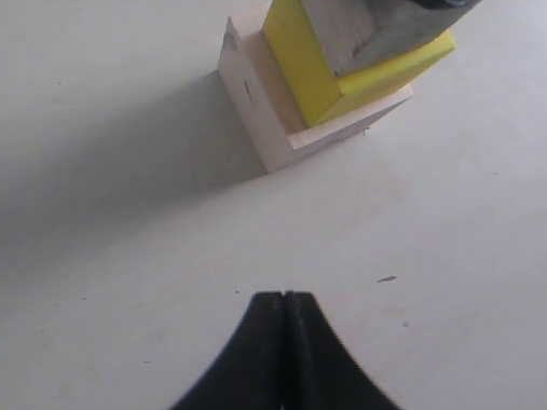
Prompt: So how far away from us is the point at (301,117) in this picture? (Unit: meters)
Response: Approximately 0.281 m

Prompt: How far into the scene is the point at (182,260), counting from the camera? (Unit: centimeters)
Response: Approximately 33.9 cm

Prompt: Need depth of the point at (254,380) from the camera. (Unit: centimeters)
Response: Approximately 8.1 cm

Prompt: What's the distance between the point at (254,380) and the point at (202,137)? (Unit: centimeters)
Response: Approximately 28.3 cm

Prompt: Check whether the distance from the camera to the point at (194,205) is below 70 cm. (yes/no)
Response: Yes

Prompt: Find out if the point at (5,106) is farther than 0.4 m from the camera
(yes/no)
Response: No

